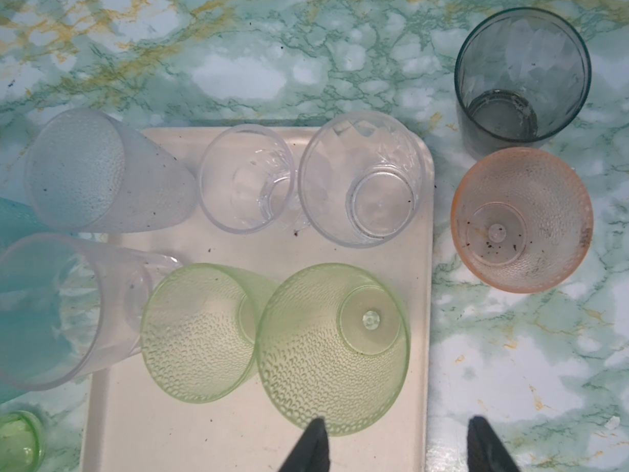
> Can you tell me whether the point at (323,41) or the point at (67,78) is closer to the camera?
the point at (323,41)
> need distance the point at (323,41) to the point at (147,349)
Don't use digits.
two hundred fifty millimetres
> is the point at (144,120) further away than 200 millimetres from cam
yes
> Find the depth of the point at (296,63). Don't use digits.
three hundred six millimetres
